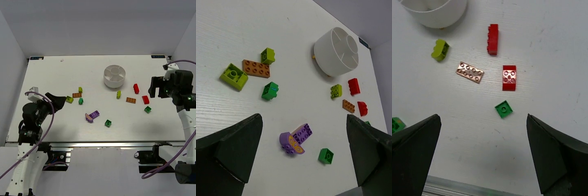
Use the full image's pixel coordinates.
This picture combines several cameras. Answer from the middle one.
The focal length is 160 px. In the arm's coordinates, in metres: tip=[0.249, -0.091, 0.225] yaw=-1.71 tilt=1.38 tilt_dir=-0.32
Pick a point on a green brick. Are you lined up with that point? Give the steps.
Green brick: at (270, 90)
Where the gripper would land, going straight down: (224, 143)
Offset right in the picture ≈ 0.059 m
Offset up in the picture ≈ 0.116 m
Picture right, in the arm's axes = (cos(yaw), sin(yaw)) = (cos(-1.71), sin(-1.71)) = (-0.139, -0.990)
Picture up, in the arm's axes = (-sin(yaw), cos(yaw)) = (0.990, -0.139)
Move = offset right × picture right + offset up × picture up = 0.059 × (-0.139, -0.990) + 0.116 × (0.990, -0.139) = (0.107, -0.075) m
Goal = tip + move = (0.249, -0.091) + (0.107, -0.075) = (0.356, -0.166) m
Distance to move = √(0.107² + (-0.075)²) = 0.131 m
Lined up (within 0.02 m)? 0.131 ≥ 0.02, so no
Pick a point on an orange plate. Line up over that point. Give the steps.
Orange plate: at (256, 69)
Where the gripper would land, going straight down: (224, 143)
Offset right in the picture ≈ 0.027 m
Offset up in the picture ≈ 0.166 m
Picture right, in the arm's axes = (cos(yaw), sin(yaw)) = (cos(-1.71), sin(-1.71)) = (-0.139, -0.990)
Picture up, in the arm's axes = (-sin(yaw), cos(yaw)) = (0.990, -0.139)
Move = offset right × picture right + offset up × picture up = 0.027 × (-0.139, -0.990) + 0.166 × (0.990, -0.139) = (0.161, -0.050) m
Goal = tip + move = (0.249, -0.091) + (0.161, -0.050) = (0.410, -0.141) m
Distance to move = √(0.161² + (-0.050)²) = 0.169 m
Lined up before moving (within 0.02 m)? 0.169 ≥ 0.02, so no
